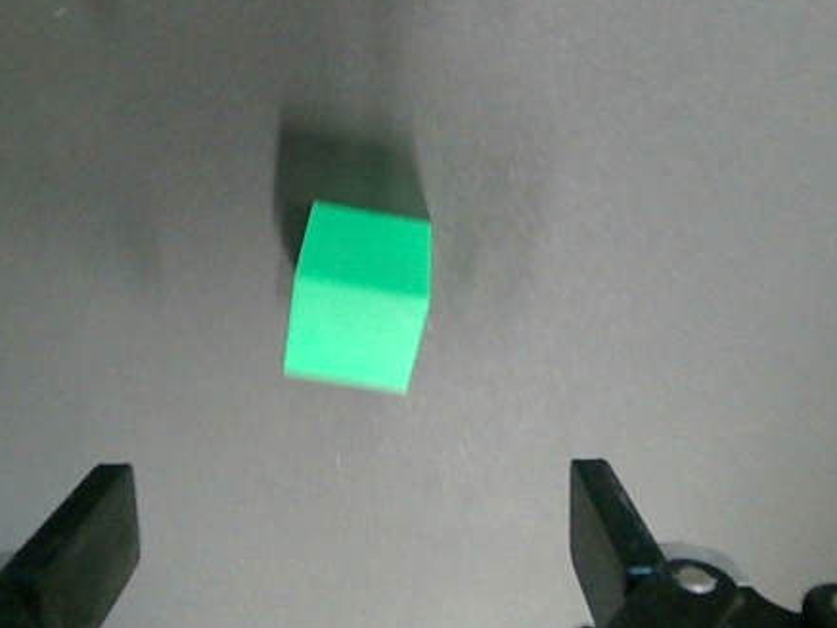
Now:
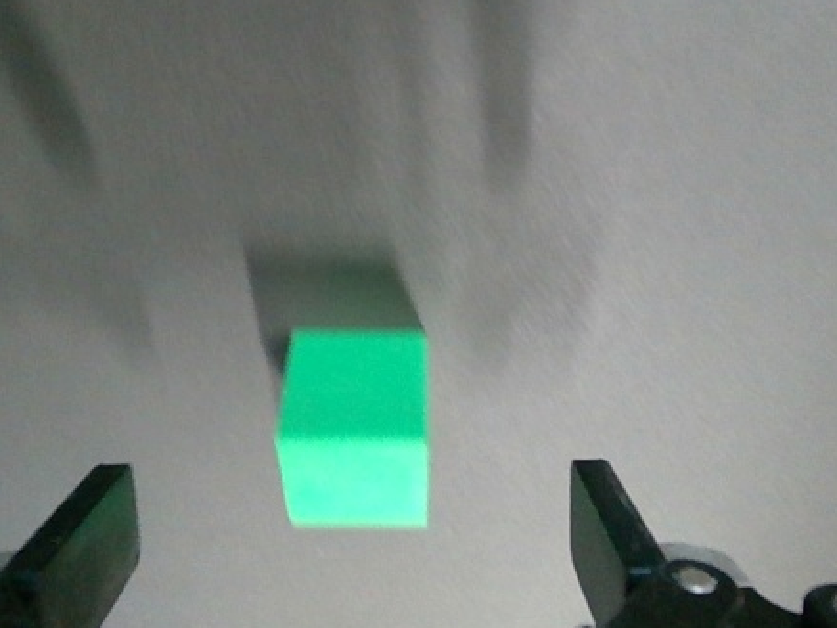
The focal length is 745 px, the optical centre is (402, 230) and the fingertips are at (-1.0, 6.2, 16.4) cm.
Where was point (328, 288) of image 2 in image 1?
[345, 169]
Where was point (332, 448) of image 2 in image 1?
[339, 295]
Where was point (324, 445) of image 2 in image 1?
[333, 290]
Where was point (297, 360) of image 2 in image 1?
[314, 226]
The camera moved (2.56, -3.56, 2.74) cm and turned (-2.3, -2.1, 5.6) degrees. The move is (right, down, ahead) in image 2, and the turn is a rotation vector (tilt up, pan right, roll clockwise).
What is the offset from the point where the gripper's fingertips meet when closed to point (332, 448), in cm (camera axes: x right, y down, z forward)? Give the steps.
In image 1: (339, 295)
Lens distortion: small
Without the rotation = (339, 295) rotated by (2.3, 2.1, -5.6) degrees = (372, 269)
Disparity in y = 269 - 448 = -179 px
Pixels from centre = 269 - 230 = 39 px
Depth = (focal length · move down - pixels from centre · move ahead) / disparity = (745 · (-3.56) - 39 · 2.74) / (-179) = (-2652.2 - 106.86) / (-179) = -2759.06 / (-179) = 15.4 cm
Right of the camera = (x - centre x) · depth / focal length = (332 - 402) · 15.4 / 745 = -1.4 cm
Down from the camera = (y - centre y) · depth / focal length = (448 - 230) · 15.4 / 745 = 4.5 cm
Offset = (right, down, depth) - fingertips = (-1.4, 4.5, 15.4) - (-1.0, 6.2, 16.4) = (-0.4, -1.7, -1.0) cm
Between the fingers? maybe
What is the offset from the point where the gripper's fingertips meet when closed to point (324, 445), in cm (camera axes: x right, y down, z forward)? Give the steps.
In image 1: (333, 290)
Lens distortion: small
Without the rotation = (333, 290) rotated by (2.3, 2.1, -5.6) degrees = (365, 265)
Disparity in y = 265 - 445 = -180 px
Pixels from centre = 265 - 230 = 35 px
Depth = (focal length · move down - pixels from centre · move ahead) / disparity = (745 · (-3.56) - 35 · 2.74) / (-180) = (-2652.2 - 95.9) / (-180) = -2748.1 / (-180) = 15.3 cm
Right of the camera = (x - centre x) · depth / focal length = (324 - 402) · 15.3 / 745 = -1.6 cm
Down from the camera = (y - centre y) · depth / focal length = (445 - 230) · 15.3 / 745 = 4.4 cm
Offset = (right, down, depth) - fingertips = (-1.6, 4.4, 15.3) - (-1.0, 6.2, 16.4) = (-0.6, -1.8, -1.1) cm
Between the fingers? no
